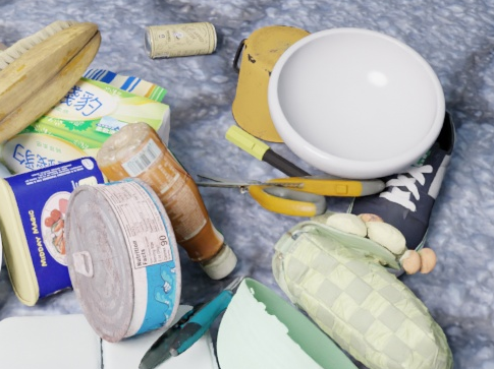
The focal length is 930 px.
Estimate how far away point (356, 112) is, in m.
0.913
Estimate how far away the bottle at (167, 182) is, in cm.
84.8
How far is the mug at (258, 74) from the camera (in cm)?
104.5
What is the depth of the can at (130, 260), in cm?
76.4
